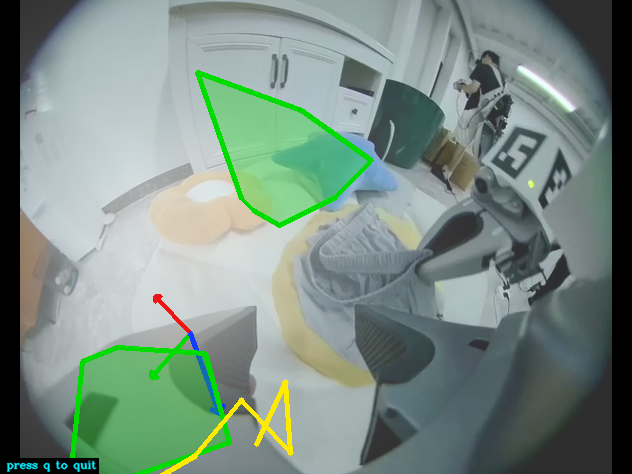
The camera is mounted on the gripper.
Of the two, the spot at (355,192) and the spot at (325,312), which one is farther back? spot at (355,192)
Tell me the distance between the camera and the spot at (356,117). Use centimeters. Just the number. 64.3
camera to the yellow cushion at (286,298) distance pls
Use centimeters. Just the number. 21.2
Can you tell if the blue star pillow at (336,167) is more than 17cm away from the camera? Yes.
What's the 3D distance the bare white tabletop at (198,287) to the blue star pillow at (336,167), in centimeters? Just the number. 37.9
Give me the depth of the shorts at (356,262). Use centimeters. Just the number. 18.3
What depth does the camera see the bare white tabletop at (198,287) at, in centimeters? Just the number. 18.1
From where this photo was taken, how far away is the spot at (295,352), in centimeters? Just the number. 16.5
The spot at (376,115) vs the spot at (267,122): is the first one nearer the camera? No.
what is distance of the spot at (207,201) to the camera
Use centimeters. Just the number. 24.7
